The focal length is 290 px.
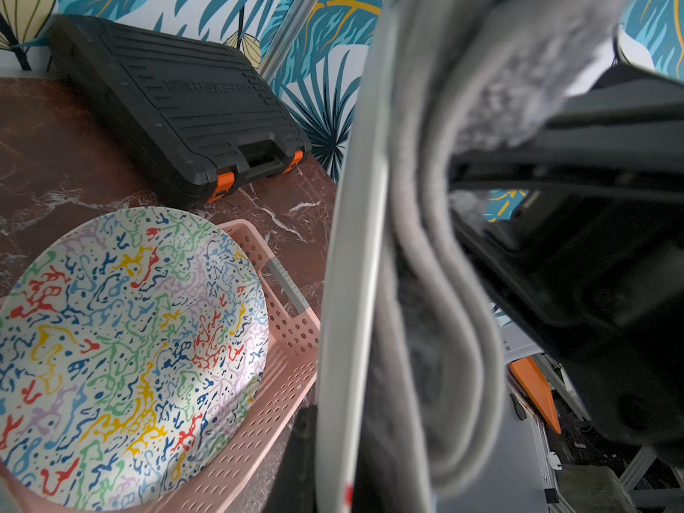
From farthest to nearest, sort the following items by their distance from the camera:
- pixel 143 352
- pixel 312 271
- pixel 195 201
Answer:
pixel 312 271 → pixel 195 201 → pixel 143 352

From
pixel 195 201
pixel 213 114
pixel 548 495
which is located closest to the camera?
pixel 195 201

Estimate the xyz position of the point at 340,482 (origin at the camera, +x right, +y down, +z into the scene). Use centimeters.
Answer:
(-0.1, 4.6, 6.2)

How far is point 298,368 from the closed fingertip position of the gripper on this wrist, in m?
0.33

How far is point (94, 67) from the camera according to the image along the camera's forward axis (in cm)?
34.4

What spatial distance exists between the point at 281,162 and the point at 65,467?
504mm

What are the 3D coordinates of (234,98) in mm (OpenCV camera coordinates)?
(-202, -275, 520)

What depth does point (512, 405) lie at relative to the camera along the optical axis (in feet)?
2.89

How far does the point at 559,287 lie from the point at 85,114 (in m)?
0.55

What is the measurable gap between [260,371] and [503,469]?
0.65 meters

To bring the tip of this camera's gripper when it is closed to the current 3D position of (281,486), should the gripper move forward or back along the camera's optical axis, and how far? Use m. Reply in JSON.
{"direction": "back", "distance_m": 0.033}

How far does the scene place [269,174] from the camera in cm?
54.8

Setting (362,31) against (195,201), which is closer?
(195,201)

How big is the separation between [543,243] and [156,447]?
33.4 centimetres

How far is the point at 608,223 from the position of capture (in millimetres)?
81

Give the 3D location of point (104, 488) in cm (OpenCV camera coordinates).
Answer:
(-19.1, 17.4, 21.6)

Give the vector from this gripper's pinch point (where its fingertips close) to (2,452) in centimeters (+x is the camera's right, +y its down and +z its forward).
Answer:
(-21.2, 6.9, 7.3)

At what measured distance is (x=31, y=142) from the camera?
1.027 ft

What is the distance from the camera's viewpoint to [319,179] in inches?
30.07

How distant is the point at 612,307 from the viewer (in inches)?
3.26

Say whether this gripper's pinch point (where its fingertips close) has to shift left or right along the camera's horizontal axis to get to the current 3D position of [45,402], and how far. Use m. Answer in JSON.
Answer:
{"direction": "left", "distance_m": 0.210}

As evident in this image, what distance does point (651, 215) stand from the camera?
0.241ft

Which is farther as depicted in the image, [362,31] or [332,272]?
[362,31]

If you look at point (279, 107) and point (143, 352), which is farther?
point (279, 107)

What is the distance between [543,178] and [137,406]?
324mm

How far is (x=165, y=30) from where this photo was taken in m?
0.49

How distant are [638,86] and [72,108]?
55.6 centimetres
